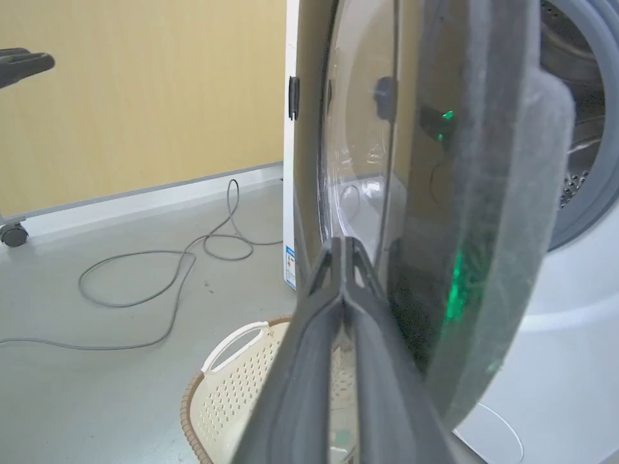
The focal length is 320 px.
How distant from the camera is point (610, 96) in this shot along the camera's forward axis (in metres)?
0.23

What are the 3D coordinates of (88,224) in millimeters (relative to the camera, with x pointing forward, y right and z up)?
(1015, -676, 23)

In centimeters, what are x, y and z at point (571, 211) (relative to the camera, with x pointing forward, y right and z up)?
(28.4, 25.6, 2.0)

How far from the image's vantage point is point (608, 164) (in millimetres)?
249

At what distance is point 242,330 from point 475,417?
37.3cm

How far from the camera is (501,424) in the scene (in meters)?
0.41

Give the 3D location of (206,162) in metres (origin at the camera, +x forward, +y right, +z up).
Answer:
(1.120, -0.354, 0.241)

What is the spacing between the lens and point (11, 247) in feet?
2.97

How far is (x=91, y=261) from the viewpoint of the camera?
87.1 cm

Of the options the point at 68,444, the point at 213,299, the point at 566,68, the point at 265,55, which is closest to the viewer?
the point at 566,68

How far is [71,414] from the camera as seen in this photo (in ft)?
1.79

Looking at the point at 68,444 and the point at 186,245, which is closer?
the point at 68,444

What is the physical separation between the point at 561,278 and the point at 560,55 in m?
0.22

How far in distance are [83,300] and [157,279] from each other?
15.6 centimetres

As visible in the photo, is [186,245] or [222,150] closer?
[186,245]

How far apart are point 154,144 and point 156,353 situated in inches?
25.06

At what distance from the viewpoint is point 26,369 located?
608mm

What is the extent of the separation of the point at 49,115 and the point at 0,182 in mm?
210

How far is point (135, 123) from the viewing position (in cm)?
93.7

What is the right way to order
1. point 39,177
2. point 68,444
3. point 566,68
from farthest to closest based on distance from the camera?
point 39,177 → point 68,444 → point 566,68

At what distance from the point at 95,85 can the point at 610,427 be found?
3.880ft

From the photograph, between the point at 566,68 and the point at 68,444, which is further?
the point at 68,444

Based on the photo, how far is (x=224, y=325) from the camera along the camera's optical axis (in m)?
0.71
